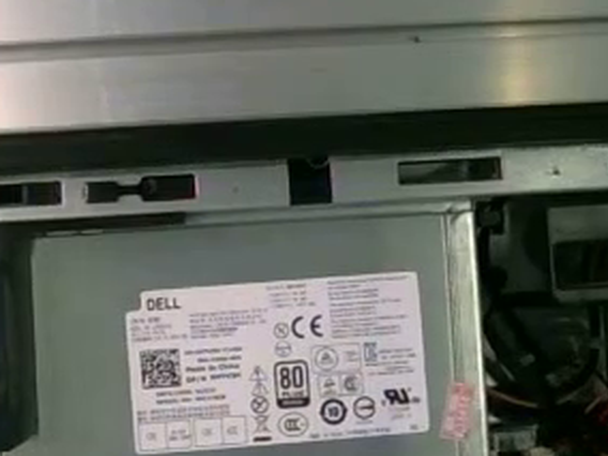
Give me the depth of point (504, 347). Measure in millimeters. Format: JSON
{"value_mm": 364}
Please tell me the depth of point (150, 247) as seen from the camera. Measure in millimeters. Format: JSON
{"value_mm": 220}
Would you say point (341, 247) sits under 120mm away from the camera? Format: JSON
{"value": false}
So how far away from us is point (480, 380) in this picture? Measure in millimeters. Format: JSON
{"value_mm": 226}
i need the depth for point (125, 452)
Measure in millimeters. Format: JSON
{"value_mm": 216}
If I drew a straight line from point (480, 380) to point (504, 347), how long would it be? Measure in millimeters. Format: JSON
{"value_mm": 144}
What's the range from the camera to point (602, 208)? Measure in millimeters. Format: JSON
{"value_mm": 234}
